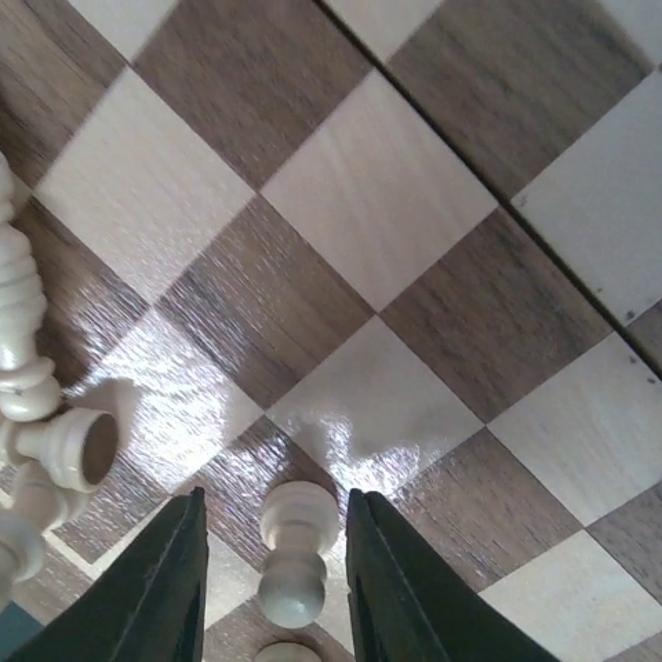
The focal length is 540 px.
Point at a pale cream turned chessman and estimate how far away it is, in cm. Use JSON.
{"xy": [301, 513], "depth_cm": 10.5}
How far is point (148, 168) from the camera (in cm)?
9.6
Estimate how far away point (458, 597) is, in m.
0.058
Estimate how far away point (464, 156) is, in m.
0.089
